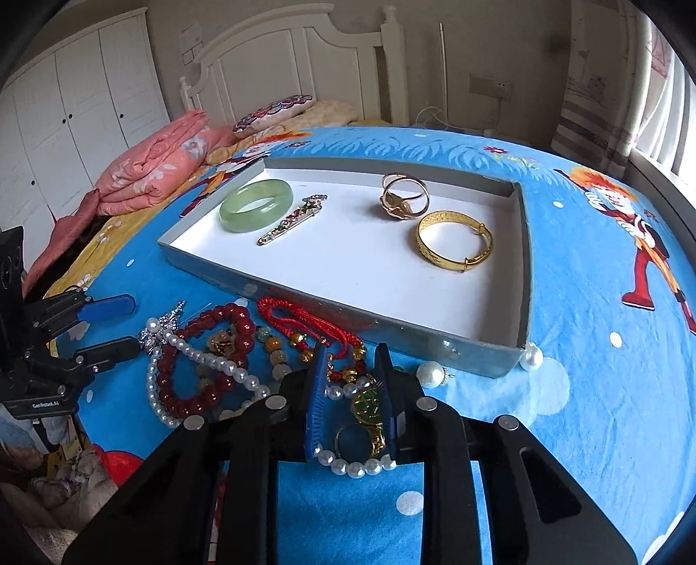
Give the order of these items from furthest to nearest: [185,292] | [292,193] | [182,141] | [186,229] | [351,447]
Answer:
[182,141]
[292,193]
[186,229]
[185,292]
[351,447]

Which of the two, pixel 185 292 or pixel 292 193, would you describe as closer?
pixel 185 292

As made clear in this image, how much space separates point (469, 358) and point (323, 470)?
0.087 meters

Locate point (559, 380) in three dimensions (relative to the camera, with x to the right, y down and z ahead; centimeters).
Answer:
(11.6, 5.2, 10.9)

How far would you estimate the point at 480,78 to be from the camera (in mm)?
713

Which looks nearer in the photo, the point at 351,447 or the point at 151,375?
the point at 351,447

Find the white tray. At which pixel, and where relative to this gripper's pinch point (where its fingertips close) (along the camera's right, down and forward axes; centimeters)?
[524,278], offset (9.7, -4.1, -0.1)

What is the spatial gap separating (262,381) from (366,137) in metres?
0.402

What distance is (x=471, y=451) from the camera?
2.44 inches

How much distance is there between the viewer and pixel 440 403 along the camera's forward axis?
0.078 meters

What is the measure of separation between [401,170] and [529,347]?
0.194 metres

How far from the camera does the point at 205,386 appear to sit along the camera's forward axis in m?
0.131

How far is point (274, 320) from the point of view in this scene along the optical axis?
155 mm

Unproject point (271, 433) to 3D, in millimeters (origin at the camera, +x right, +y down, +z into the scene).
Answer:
(-22, 42, 66)

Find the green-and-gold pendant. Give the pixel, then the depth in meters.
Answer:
[369,409], 0.115 meters

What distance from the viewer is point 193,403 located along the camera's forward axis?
0.382 feet

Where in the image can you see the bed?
(587, 270)

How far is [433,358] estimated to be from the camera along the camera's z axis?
12.8 cm

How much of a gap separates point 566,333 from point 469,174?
0.158 metres

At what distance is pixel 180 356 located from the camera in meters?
0.152
